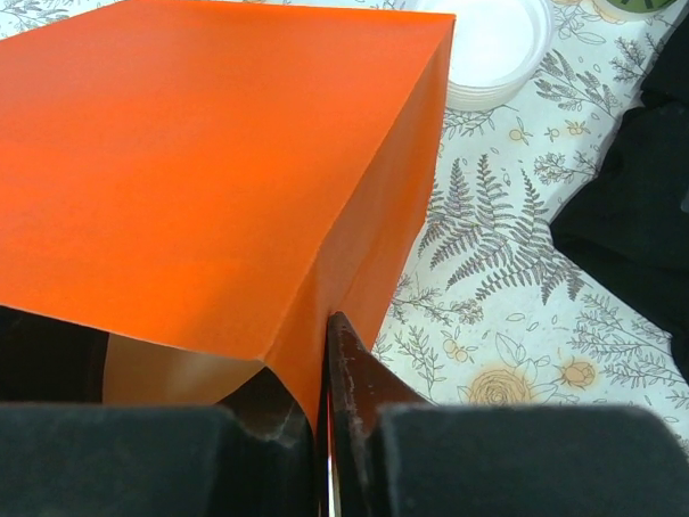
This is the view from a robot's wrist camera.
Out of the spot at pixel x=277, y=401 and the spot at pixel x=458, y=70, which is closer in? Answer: The spot at pixel x=277, y=401 is the nearer one.
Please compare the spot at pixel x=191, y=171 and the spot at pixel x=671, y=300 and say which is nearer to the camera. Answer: That's the spot at pixel x=191, y=171.
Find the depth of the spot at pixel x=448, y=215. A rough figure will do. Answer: Approximately 36 centimeters.
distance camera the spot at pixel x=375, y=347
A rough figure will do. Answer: That's 35 centimeters.
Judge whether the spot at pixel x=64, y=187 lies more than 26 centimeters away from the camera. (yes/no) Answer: no
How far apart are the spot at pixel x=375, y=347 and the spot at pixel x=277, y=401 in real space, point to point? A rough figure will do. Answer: They're about 28 centimeters apart.
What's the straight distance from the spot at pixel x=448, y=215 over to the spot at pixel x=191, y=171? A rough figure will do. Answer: About 26 centimeters.
